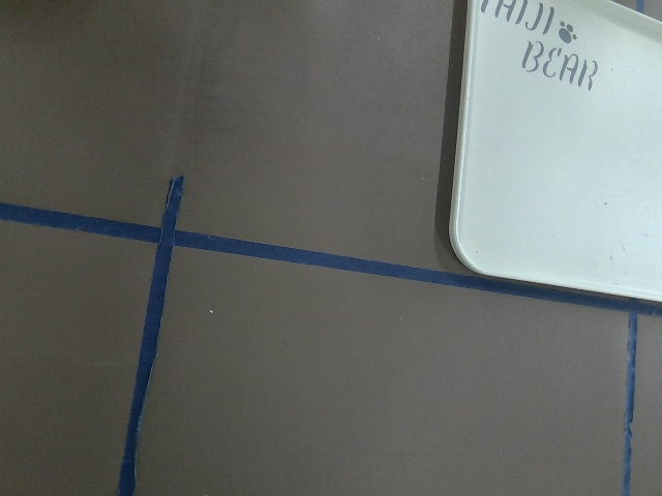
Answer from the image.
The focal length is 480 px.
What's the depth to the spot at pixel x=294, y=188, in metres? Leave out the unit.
0.332
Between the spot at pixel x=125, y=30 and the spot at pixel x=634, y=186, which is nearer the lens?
spot at pixel x=125, y=30
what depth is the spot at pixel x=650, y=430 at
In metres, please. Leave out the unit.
0.427
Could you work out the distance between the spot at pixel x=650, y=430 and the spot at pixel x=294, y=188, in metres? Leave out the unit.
0.383
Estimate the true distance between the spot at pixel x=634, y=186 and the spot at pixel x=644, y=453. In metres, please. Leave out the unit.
0.238
